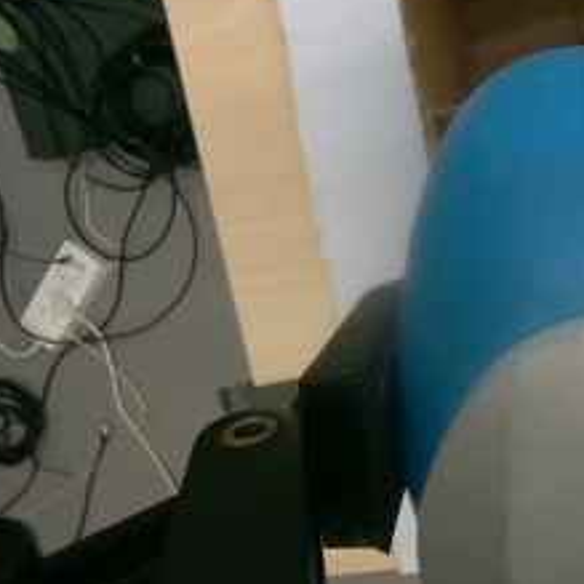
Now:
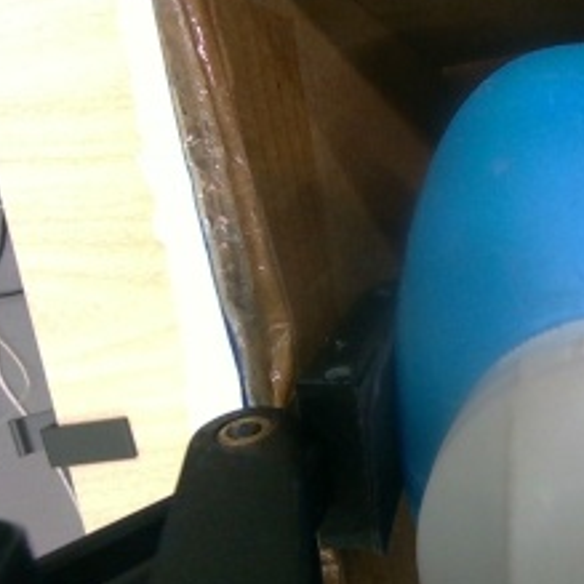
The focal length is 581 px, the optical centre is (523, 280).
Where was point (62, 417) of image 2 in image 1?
[257, 380]
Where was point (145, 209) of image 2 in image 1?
[309, 243]
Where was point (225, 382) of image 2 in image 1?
hidden
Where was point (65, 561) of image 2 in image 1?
on the gripper
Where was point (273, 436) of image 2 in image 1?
on the gripper
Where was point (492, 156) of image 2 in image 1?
moved
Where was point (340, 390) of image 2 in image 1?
on the gripper
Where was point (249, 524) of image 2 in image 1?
on the gripper
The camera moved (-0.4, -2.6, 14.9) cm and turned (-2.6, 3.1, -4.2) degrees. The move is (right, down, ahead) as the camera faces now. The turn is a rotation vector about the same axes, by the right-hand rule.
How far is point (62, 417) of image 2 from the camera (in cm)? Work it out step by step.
Match in image 1: (257, 380)
Lens distortion: small
Without the rotation = (257, 380) rotated by (2.6, -3.1, 4.2) degrees = (214, 334)
Parallax in x = 214 − 62 = 152 px
Pixels from centre = 214 − 523 = -309 px
Depth = (focal length × move right − pixels from centre × move ahead) / parallax = (581 × (-0.4) − (-309) × 14.9) / 152 = (-232.4 − (-4604.1)) / 152 = 4371.7 / 152 = 28.8 cm
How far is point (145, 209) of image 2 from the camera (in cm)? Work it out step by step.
Match in image 1: (309, 243)
Lens distortion: small
Without the rotation = (309, 243) rotated by (2.6, -3.1, 4.2) degrees = (276, 198)
Parallax in x = 276 − 145 = 131 px
Pixels from centre = 276 − 523 = -247 px
Depth = (focal length × move right − pixels from centre × move ahead) / parallax = (581 × (-0.4) − (-247) × 14.9) / 131 = (-232.4 − (-3680.3)) / 131 = 3447.9 / 131 = 26.3 cm
